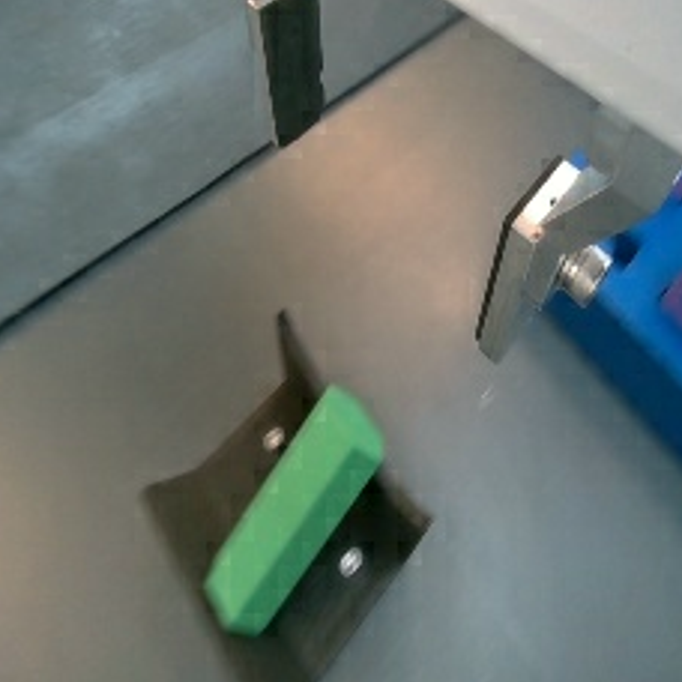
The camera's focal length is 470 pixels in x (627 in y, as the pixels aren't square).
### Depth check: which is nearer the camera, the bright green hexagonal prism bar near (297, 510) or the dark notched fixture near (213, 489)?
the bright green hexagonal prism bar

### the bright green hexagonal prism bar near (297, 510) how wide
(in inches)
1.5 inches

